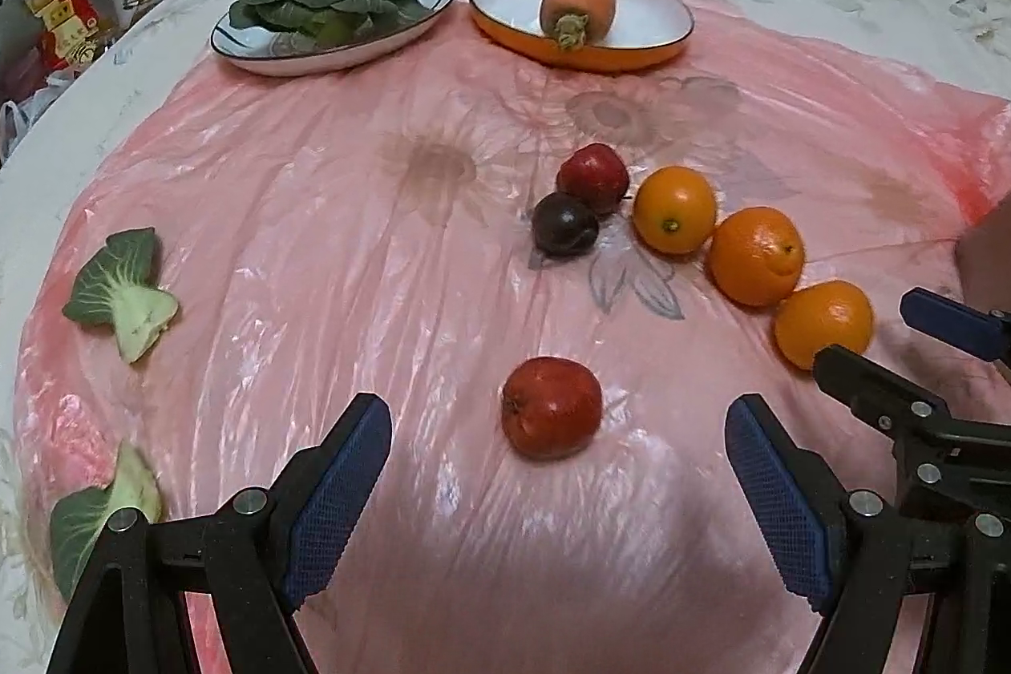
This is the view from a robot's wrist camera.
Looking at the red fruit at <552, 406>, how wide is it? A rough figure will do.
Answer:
Close to 3 centimeters.
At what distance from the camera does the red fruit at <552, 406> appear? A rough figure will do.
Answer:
Maybe 15 centimeters.
